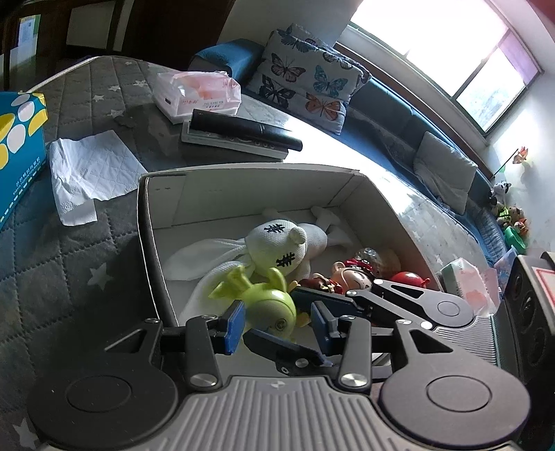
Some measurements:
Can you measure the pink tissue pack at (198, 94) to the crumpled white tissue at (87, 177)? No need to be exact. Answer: approx 188 mm
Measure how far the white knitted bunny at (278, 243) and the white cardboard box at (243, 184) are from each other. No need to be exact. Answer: About 64 mm, straight-line.
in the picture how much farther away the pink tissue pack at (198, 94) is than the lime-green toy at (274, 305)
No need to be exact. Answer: Roughly 141 mm farther from the camera.
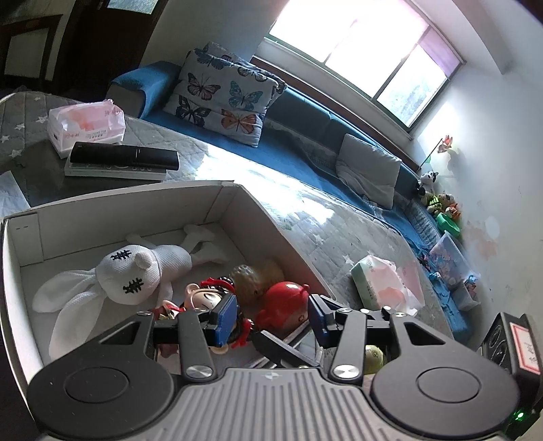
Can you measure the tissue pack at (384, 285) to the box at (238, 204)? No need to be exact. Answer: approx 254 mm
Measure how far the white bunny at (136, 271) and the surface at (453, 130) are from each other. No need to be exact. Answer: About 3007 mm, straight-line.
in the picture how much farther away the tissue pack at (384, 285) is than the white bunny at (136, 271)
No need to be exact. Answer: Roughly 185 mm farther from the camera.
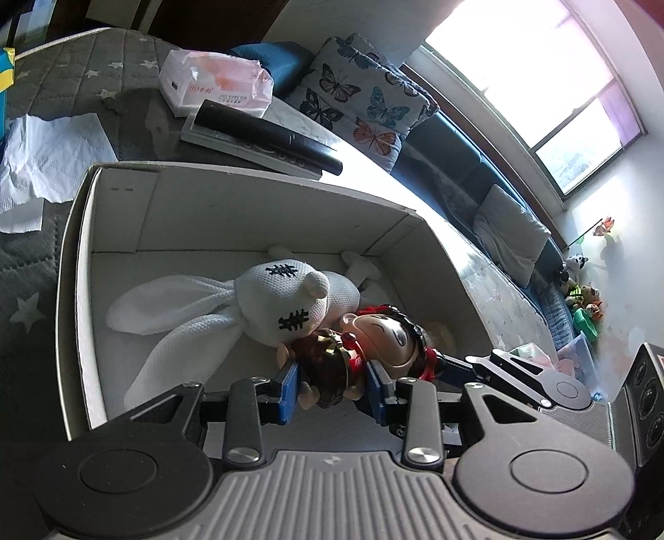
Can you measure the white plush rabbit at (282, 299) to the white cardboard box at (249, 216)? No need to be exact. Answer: approx 65 mm
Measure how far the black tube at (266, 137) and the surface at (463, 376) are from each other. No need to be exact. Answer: About 269 mm, straight-line.
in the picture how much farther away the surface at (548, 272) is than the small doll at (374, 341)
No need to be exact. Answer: Roughly 1815 mm farther from the camera.
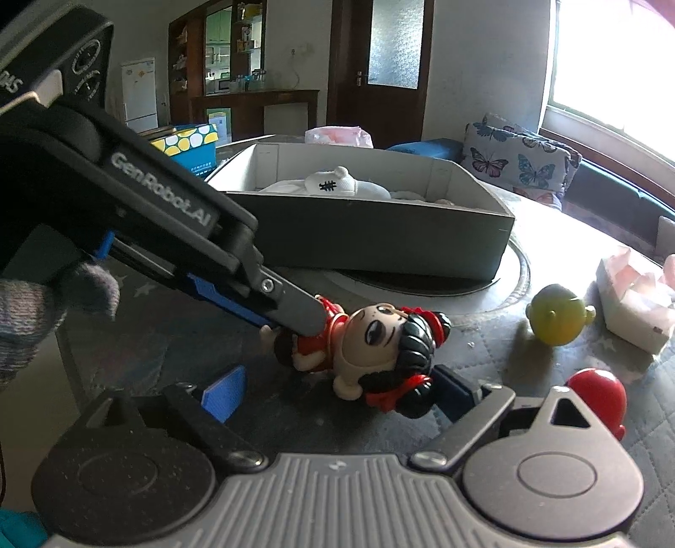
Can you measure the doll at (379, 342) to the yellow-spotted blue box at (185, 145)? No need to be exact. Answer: approx 463 mm
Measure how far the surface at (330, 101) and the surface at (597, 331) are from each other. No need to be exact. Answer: About 2591 mm, straight-line.
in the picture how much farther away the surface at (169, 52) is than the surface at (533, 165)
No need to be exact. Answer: Roughly 1734 mm farther from the camera.
